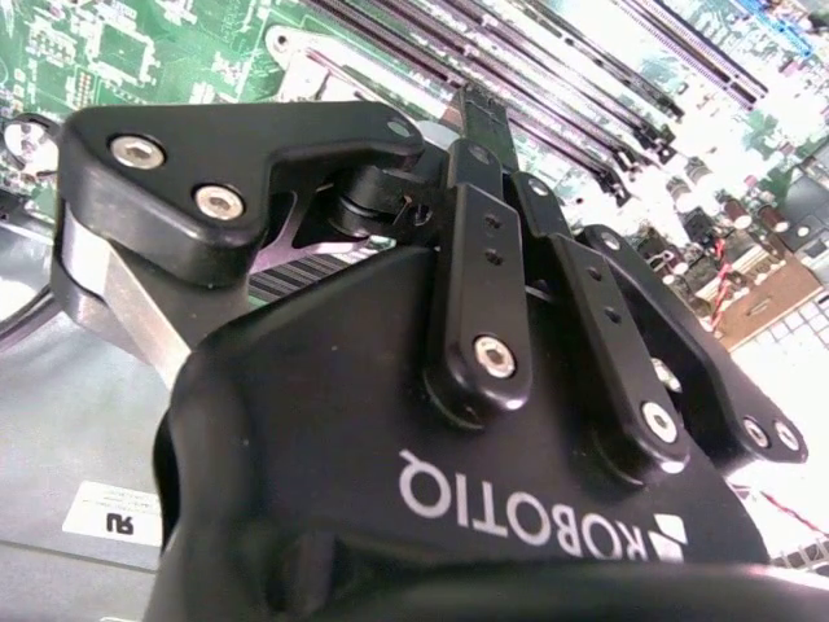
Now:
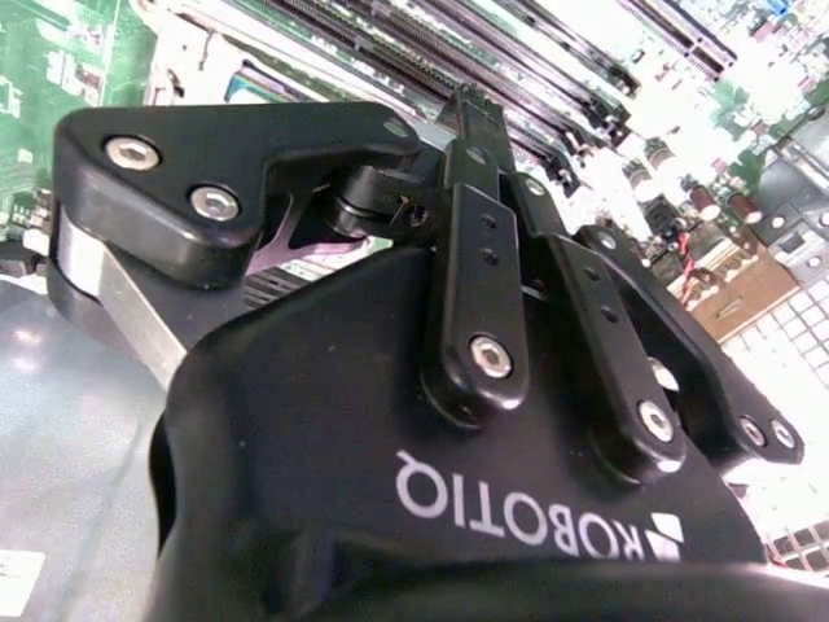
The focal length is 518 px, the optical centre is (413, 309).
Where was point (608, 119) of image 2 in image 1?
[656, 142]
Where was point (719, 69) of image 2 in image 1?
[752, 100]
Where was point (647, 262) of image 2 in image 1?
[685, 266]
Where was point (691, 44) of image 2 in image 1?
[728, 80]
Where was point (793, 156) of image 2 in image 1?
[817, 173]
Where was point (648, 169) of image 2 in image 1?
[688, 183]
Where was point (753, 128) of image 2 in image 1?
[781, 150]
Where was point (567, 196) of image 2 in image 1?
[619, 206]
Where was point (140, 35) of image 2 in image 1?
[270, 70]
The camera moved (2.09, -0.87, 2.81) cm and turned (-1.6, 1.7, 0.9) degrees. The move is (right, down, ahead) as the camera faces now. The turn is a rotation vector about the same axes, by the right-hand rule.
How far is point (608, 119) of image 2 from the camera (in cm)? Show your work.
In image 1: (656, 142)
Lens distortion: small
Without the rotation = (656, 142) rotated by (1.6, -1.7, -0.9) degrees = (637, 125)
Disparity in x = 637 - 608 = 29 px
Pixels from centre = 637 - 413 = 224 px
Depth = (focal length · move right - pixels from centre · move ahead) / disparity = (518 · 2.09 - 224 · 2.81) / 29 = (1082.62 - 629.44) / 29 = 453.18 / 29 = 15.6 cm
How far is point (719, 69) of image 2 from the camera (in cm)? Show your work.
In image 1: (752, 100)
Lens distortion: small
Without the rotation = (752, 100) rotated by (1.6, -1.7, -0.9) degrees = (731, 82)
Disparity in y = 82 - 69 = 13 px
Pixels from centre = 82 - 309 = -227 px
Depth = (focal length · move down - pixels from centre · move ahead) / disparity = (518 · (-0.87) - (-227) · 2.81) / 13 = (-450.66 - (-637.87)) / 13 = 187.21 / 13 = 14.4 cm
